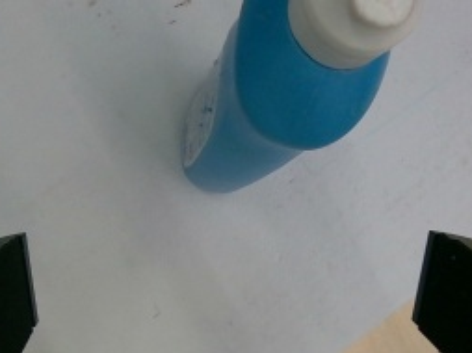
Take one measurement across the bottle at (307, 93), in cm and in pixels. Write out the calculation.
Real size ~ 5.1 cm
Edges: (223, 50), (358, 119)
Size in pixels = sqrt((358 - 223)**2 + (119 - 50)**2) = 152 px
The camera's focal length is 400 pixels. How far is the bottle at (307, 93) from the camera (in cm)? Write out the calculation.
Distance from the camera = focal length * real size / size in pixels = 400 * 5.1 / 152 = 13.4 cm
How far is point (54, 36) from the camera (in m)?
0.275
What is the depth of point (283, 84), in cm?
12.2
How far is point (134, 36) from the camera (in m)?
0.281
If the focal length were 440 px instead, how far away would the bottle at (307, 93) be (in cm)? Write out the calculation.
Distance from the camera = focal length * real size / size in pixels = 440 * 5.1 / 152 = 14.8 cm
